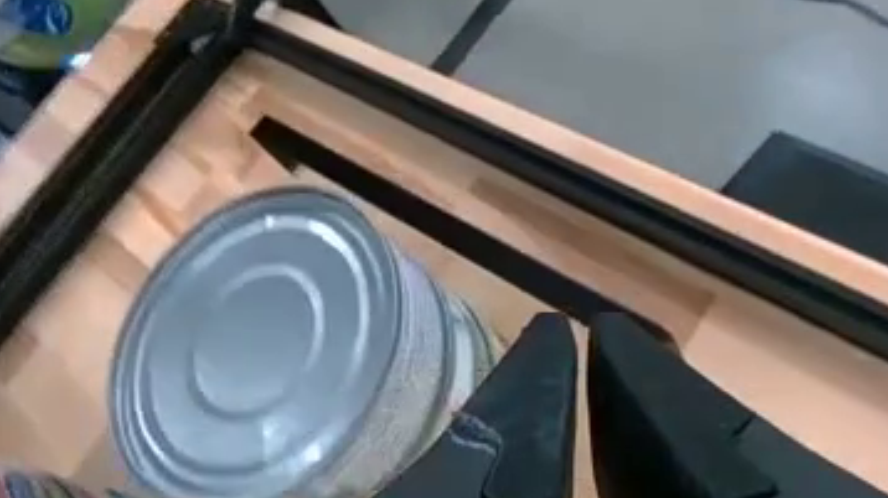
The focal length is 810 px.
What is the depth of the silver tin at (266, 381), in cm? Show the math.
Physical size: about 8.2 cm
Endpoints: (160, 497), (392, 246)
Size in pixels = sqrt((392 - 160)^2 + (497 - 246)^2) = 342 px
Depth = focal length * physical size / size in pixels = 810 * 8.2 / 342 = 19.4 cm
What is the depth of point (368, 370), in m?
0.19
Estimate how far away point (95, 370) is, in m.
0.57
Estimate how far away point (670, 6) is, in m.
1.65
